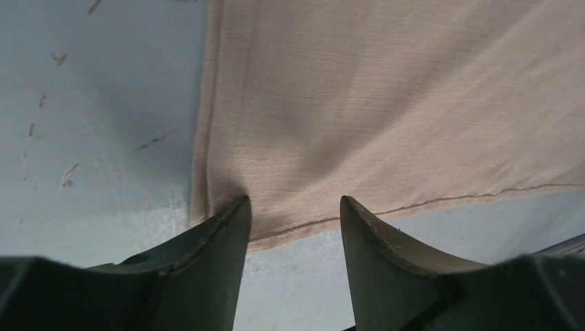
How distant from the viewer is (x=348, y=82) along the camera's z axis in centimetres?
13.4

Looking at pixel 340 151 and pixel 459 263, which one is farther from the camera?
pixel 340 151

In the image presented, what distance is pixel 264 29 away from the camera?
0.106 metres

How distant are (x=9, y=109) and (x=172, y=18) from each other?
5.7 centimetres

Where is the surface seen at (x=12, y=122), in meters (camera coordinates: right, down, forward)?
(-0.088, -0.014, 0.092)

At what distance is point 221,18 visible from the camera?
0.323 ft

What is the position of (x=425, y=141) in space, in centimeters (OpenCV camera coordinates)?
(8.1, -1.6, 18.3)

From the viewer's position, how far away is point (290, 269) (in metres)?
0.209

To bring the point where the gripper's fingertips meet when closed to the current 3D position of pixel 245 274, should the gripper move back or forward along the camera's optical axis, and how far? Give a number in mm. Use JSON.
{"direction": "forward", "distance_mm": 41}

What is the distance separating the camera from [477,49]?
0.154 meters

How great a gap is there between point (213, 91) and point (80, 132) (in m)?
0.047

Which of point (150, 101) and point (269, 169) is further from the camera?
point (269, 169)

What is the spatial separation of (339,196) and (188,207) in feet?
0.289

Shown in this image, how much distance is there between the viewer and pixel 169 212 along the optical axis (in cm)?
13.7

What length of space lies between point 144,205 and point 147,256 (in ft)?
0.202

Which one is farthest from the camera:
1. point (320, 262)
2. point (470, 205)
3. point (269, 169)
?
point (470, 205)

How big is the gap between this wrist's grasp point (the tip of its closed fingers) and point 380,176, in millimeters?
67

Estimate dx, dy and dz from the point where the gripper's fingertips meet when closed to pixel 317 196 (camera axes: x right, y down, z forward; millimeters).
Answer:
(15, -1, 23)

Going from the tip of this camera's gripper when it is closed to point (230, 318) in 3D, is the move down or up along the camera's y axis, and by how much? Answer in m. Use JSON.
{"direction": "down", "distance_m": 0.044}

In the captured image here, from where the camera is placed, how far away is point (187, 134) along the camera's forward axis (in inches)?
4.63

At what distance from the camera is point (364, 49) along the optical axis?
0.127 m

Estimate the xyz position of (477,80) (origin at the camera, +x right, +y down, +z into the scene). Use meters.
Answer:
(0.106, -0.050, 0.169)

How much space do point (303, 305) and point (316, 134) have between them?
0.558ft

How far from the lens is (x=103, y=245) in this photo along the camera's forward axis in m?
0.133

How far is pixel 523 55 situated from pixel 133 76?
206 mm

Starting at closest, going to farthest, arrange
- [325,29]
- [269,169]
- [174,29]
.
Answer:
[174,29], [325,29], [269,169]
